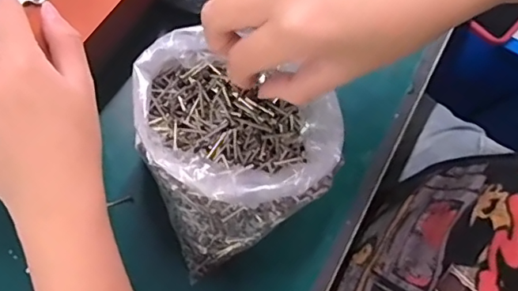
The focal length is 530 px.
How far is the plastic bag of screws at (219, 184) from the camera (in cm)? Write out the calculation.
Edges: (173, 30), (260, 241)
Actual size: about 13.4 cm
Apparent size = sqrt((260 - 173)^2 + (241 - 30)^2) = 228 px
Depth = focal length * actual size / apparent size = 530 * 13.4 / 228 = 31.1 cm
